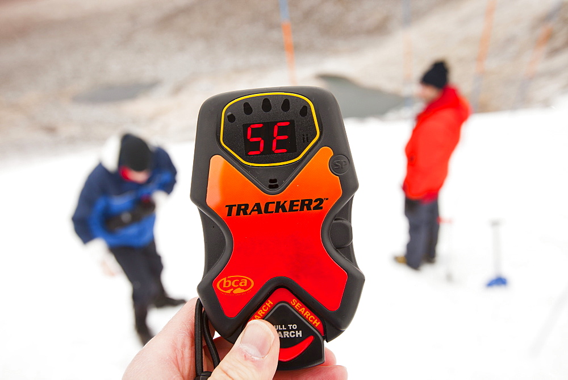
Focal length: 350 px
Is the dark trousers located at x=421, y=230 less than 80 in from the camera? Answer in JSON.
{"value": false}
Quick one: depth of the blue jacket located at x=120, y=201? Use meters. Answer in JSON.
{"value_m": 2.557}
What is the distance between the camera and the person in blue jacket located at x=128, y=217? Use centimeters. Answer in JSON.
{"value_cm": 263.4}
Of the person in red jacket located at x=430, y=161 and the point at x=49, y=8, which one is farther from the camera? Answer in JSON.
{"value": "point at x=49, y=8"}
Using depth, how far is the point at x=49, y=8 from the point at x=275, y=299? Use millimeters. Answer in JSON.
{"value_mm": 5226}
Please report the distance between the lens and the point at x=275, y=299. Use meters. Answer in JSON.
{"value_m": 1.452}
